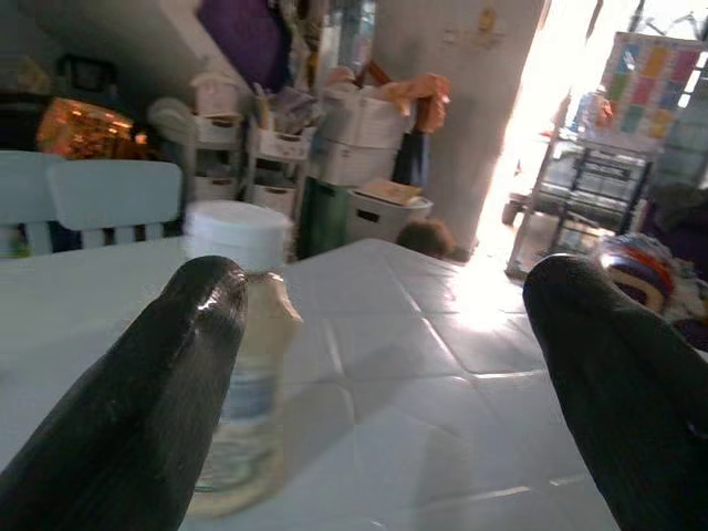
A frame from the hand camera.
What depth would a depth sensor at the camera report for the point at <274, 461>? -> Looks like 208 millimetres.
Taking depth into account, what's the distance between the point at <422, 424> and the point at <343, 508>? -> About 89 millimetres.
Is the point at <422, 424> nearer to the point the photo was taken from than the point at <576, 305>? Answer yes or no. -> no
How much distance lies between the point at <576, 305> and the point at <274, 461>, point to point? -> roughly 171 millimetres
